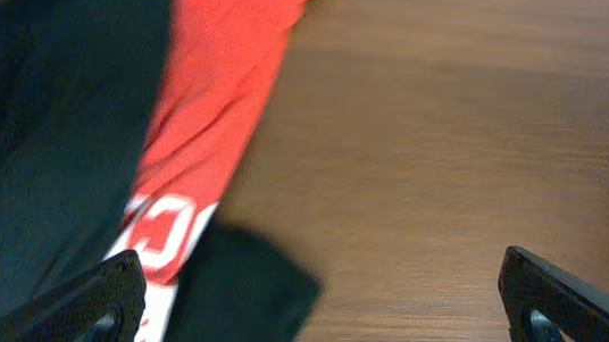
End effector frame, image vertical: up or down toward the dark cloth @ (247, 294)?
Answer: Head down to aim at the dark cloth @ (247, 294).
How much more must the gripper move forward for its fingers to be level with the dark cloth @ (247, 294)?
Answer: 4.9 inches in the pointing direction.
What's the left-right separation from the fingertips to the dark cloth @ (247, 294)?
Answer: Estimate: 2.3 inches to the left.
